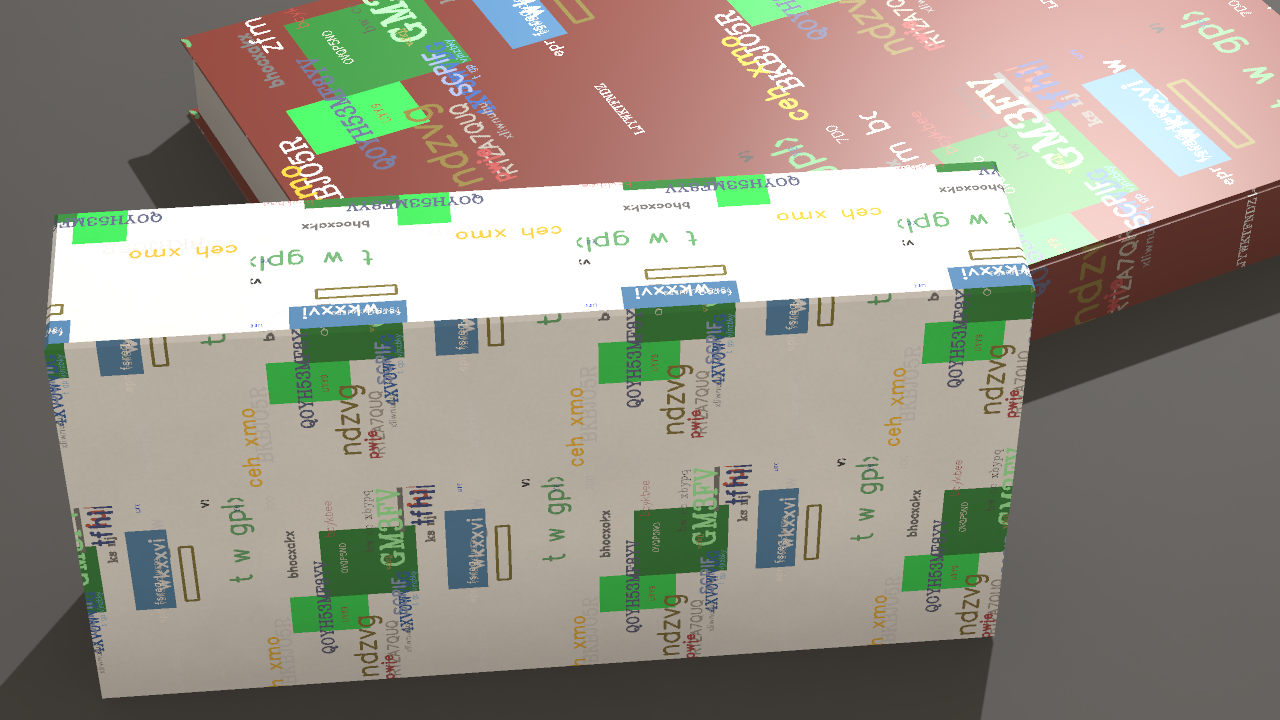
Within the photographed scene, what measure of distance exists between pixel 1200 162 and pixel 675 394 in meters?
0.187

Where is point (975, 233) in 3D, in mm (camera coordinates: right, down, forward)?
(61, -23, 544)

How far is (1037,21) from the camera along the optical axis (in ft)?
2.347

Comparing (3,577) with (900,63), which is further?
(900,63)

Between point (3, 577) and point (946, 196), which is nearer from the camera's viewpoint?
point (946, 196)

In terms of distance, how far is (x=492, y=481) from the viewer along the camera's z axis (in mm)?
550

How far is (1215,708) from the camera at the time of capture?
0.578m

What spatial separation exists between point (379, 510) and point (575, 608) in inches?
1.84

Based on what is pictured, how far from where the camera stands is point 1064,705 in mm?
579

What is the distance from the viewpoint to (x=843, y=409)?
0.547m

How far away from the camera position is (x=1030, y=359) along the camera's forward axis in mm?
656

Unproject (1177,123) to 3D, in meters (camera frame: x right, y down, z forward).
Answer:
(0.124, -0.054, 0.685)

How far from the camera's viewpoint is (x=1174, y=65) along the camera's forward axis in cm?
70.2

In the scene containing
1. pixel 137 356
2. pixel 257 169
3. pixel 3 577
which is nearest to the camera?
pixel 137 356

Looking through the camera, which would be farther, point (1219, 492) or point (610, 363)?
point (1219, 492)

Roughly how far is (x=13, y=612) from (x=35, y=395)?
6.5 centimetres

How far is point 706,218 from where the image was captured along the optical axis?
1.794ft

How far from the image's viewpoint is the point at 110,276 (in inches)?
20.99

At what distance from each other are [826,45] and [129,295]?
0.232 meters

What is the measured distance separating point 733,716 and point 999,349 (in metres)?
0.092

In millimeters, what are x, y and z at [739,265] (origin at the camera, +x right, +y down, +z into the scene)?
(18, -17, 536)

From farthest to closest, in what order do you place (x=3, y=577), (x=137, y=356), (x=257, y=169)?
(x=257, y=169) → (x=3, y=577) → (x=137, y=356)

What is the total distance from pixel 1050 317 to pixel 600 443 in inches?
5.94
